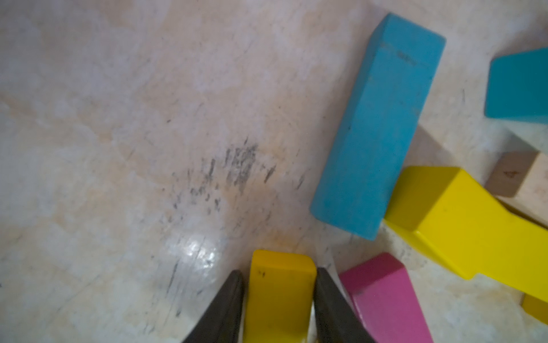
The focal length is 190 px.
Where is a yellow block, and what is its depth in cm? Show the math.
Position in the image: (282, 274)
Opposite edges: (248, 295), (311, 303)
Size in pixels = √((311 - 248)² + (303 - 295)²) = 64 px
Physical size ≈ 2.8 cm
Distance = focal length × physical size / size in pixels = 190 × 2.8 / 64 = 8.3 cm
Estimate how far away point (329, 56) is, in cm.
9.5
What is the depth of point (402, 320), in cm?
8.7
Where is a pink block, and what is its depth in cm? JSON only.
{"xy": [377, 285], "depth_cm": 8.7}
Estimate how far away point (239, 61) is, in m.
0.09
